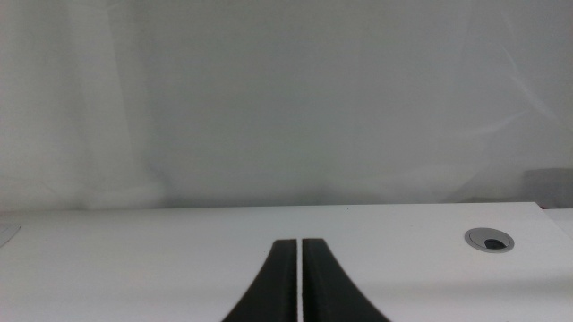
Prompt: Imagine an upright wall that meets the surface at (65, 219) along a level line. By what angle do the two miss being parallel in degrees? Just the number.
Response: 90

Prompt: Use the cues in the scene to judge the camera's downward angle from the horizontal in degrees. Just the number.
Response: 21

